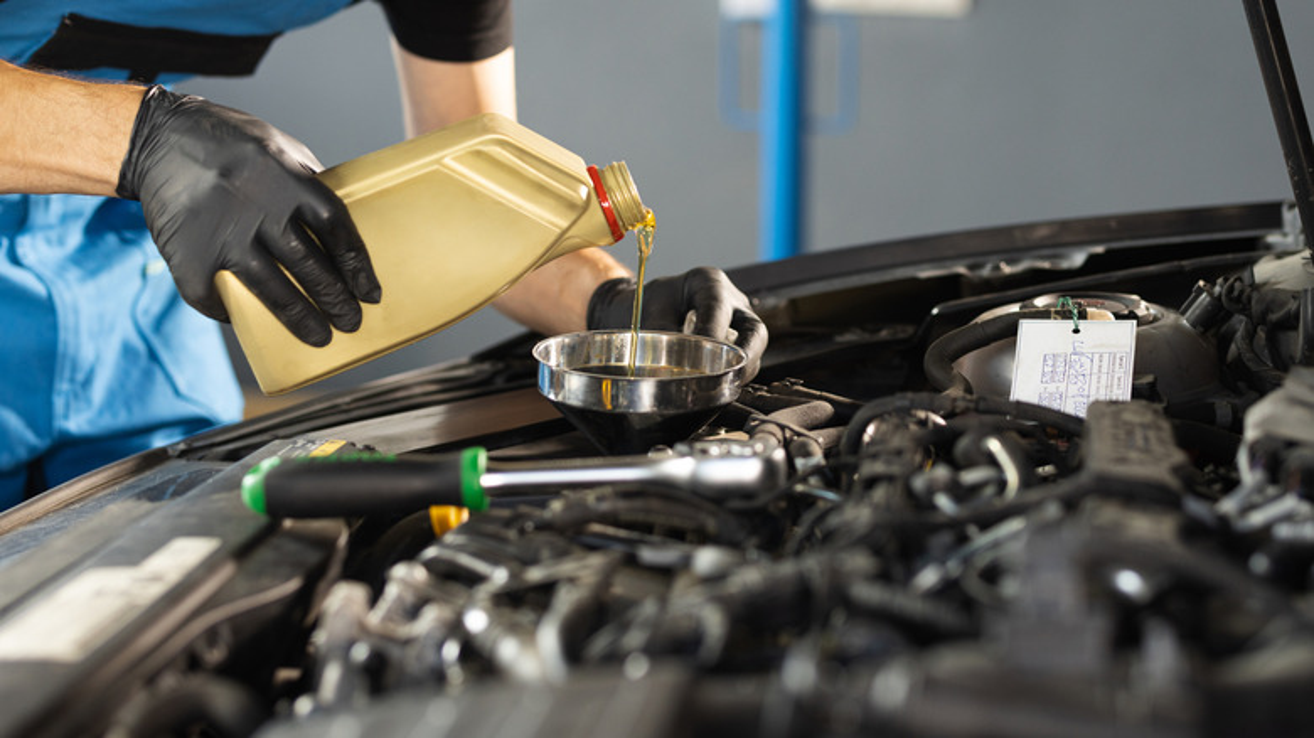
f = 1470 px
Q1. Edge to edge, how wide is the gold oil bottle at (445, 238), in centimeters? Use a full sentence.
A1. Measured across, the gold oil bottle at (445, 238) comes to 9.6 centimetres.

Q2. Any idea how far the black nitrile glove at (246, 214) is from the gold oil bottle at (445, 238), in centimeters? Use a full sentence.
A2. The Euclidean distance from the black nitrile glove at (246, 214) to the gold oil bottle at (445, 238) measures 10.6 centimetres.

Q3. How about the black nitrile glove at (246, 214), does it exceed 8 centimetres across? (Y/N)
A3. Y

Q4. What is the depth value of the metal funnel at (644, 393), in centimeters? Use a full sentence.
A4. From the viewpoint of this photo, the metal funnel at (644, 393) is 70.0 centimetres away.

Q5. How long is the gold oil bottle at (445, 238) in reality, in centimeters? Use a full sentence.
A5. Tip to tip, the gold oil bottle at (445, 238) measures about 22.5 centimetres.

